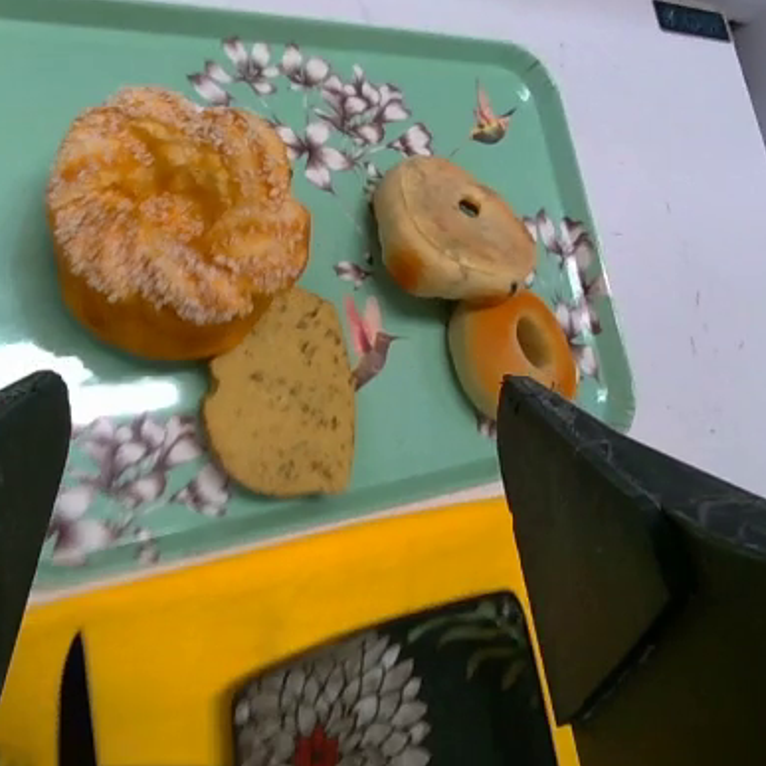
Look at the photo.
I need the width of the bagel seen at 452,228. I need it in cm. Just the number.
10.8
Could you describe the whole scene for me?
A green tray decorated with flowers and birds holds a sugar-topped bun, a speckled slice of bread and two ring-shaped breads. Below it is a yellow surface with a dark floral item and a dark pointed object on it. Black gripper fingers come in from the left and right edges.
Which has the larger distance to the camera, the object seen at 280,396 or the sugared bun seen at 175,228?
object seen at 280,396
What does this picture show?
It shows several bread-like items on a floral green tray, seen between the dark fingers of a gripper.
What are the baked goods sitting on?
They are on a green tray patterned with flowers and birds.
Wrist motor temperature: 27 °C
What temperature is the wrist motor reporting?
27 °C
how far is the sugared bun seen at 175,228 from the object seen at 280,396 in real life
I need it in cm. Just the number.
11.6
